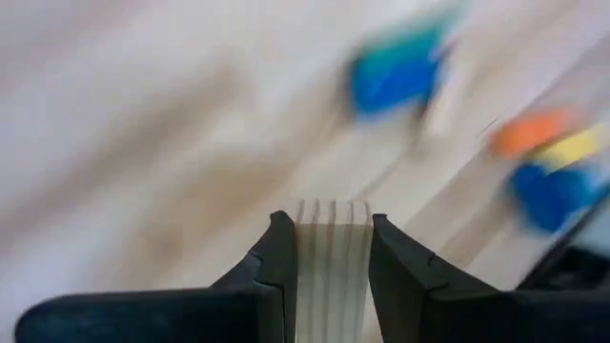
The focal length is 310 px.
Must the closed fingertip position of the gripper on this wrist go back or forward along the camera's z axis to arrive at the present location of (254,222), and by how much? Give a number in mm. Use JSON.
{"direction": "forward", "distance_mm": 98}

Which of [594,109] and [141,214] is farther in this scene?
[594,109]

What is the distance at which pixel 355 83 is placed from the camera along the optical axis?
0.207 m

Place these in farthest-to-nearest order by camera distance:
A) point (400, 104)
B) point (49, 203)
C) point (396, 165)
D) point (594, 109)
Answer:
point (594, 109) → point (396, 165) → point (400, 104) → point (49, 203)

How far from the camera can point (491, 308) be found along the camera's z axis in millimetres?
43

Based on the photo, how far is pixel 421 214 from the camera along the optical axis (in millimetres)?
250

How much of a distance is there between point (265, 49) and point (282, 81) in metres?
0.022

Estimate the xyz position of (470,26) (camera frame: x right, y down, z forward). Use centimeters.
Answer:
(12.9, -11.8, 24.2)

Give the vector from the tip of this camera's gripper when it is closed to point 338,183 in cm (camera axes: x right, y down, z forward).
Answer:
(1.2, -1.3, 11.3)

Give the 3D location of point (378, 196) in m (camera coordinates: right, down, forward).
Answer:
(0.054, 0.017, 0.235)

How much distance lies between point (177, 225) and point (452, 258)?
223 millimetres

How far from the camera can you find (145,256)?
18.8 centimetres

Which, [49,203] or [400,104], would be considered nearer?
[49,203]

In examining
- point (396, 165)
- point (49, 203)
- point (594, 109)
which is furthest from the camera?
point (594, 109)

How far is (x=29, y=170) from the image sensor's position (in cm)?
16.4

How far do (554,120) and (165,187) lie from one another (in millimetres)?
333

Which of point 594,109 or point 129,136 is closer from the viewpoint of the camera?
point 129,136

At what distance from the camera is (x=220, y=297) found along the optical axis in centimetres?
3.6

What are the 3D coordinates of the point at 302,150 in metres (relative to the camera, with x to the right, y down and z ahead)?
(-0.003, -0.017, 0.211)

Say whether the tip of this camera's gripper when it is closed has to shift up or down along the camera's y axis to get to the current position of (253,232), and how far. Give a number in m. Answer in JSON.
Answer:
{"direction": "down", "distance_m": 0.019}

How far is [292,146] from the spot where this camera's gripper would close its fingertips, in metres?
0.108

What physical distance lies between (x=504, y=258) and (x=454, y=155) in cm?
11.9

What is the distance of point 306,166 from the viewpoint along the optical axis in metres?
0.213

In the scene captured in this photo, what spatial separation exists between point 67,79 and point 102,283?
0.118 m

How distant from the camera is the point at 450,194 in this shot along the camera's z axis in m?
0.257

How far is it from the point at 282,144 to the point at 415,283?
0.153m

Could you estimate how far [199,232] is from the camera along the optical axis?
7.73 inches
